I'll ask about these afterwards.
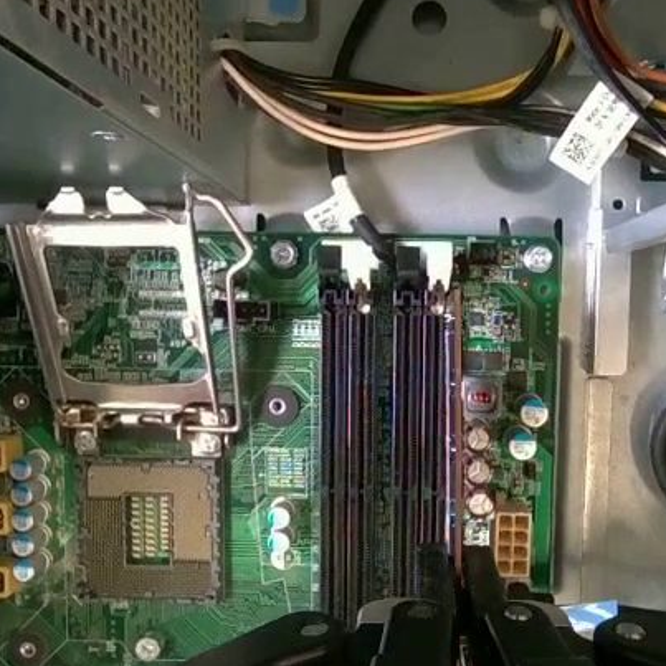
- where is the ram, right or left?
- Right.
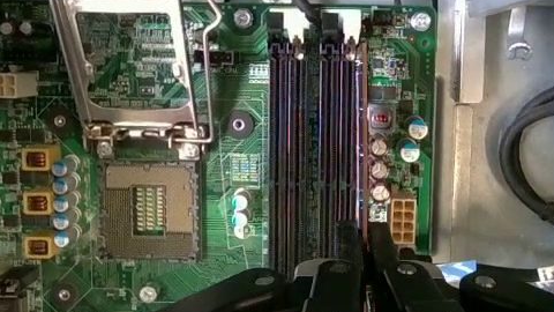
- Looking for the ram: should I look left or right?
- Right.
